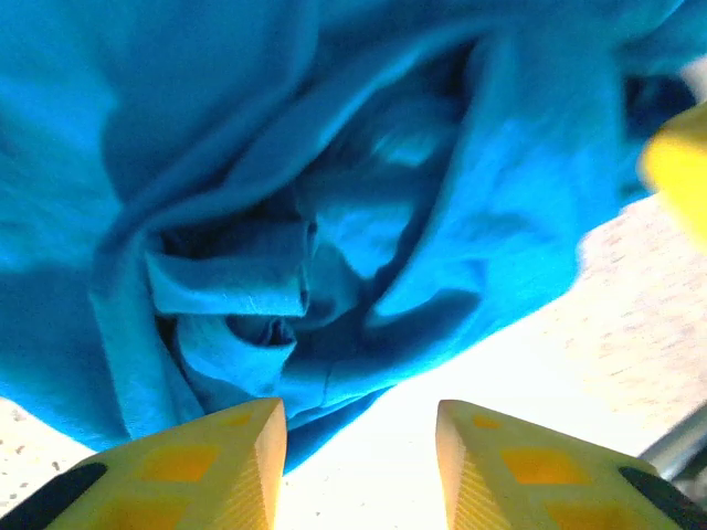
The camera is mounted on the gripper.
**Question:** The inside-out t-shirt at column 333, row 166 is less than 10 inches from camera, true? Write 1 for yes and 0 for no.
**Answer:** 1

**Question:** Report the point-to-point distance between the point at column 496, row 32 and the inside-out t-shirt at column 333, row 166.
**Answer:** Somewhere around 2.6 inches.

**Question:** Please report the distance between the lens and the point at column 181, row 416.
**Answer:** Estimated at 5.5 inches.

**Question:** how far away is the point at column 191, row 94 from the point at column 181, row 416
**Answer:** Around 4.4 inches.

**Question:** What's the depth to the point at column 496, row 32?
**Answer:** The point at column 496, row 32 sits about 5.2 inches away.

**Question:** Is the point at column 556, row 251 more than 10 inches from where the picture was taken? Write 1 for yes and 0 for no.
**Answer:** 0

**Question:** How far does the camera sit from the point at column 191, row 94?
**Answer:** Roughly 6.0 inches.

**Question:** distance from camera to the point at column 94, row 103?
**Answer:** Depth: 5.8 inches.

